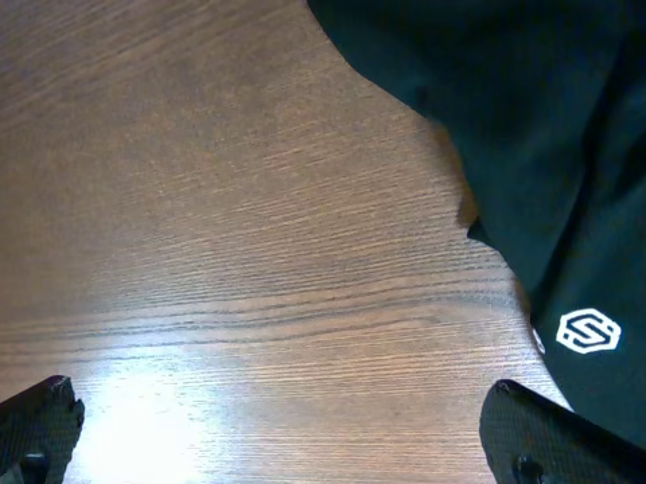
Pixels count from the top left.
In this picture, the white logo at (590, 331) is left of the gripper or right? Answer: right
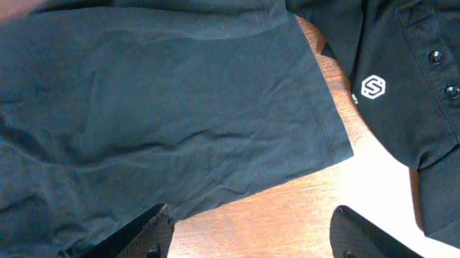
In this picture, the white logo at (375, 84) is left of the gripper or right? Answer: right
